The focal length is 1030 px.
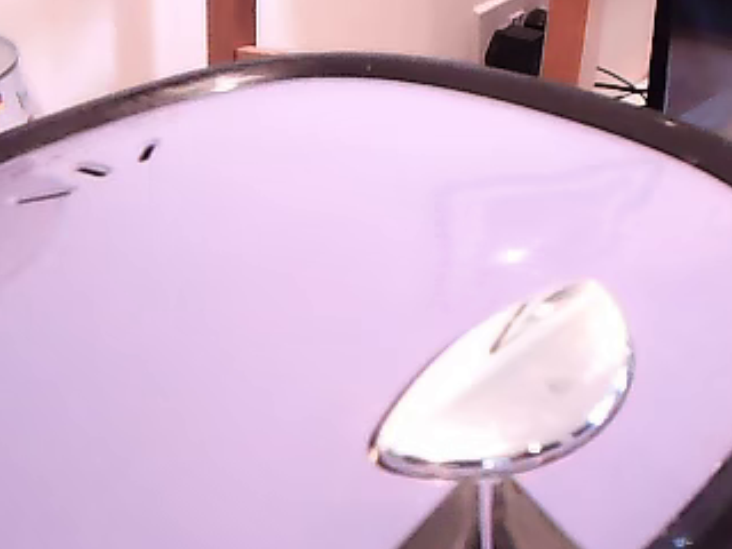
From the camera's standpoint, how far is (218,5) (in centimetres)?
85.8

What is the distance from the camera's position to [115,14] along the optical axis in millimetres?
879

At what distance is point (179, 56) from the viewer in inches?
37.22

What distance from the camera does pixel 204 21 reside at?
37.59 inches

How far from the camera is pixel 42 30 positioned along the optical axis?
0.832 metres

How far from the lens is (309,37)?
1.077 metres

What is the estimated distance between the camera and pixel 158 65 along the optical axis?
930 mm
